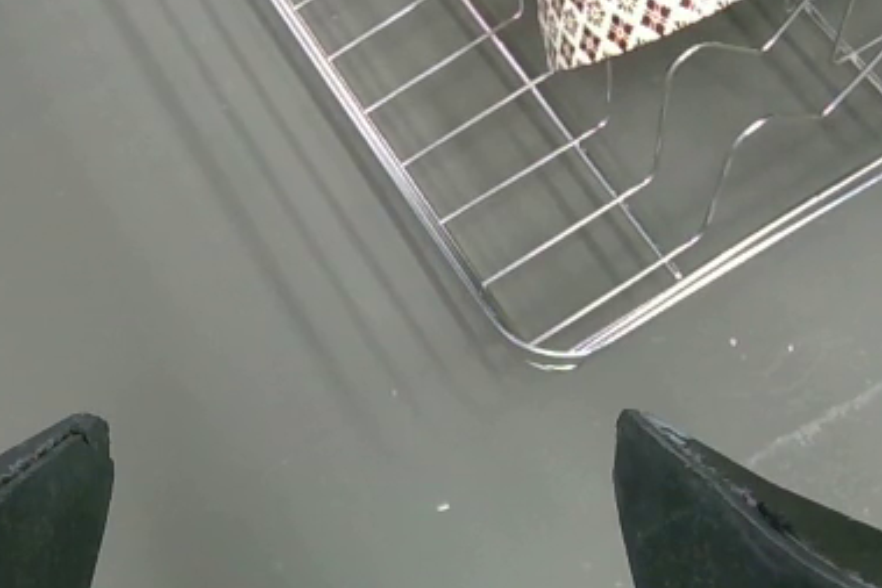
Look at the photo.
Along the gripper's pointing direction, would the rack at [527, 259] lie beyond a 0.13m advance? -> yes
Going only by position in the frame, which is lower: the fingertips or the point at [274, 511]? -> the point at [274, 511]
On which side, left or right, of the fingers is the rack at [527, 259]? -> right
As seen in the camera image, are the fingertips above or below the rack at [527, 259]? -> below
